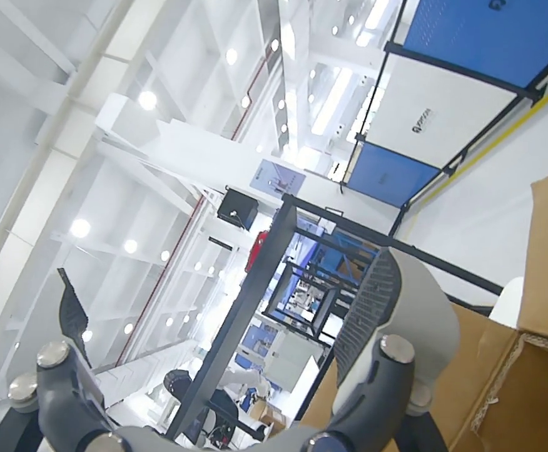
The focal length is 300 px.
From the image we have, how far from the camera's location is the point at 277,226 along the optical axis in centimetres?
85.3

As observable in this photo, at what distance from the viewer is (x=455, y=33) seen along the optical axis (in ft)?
6.959

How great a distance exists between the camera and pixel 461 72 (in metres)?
2.341

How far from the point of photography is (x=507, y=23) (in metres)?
1.919
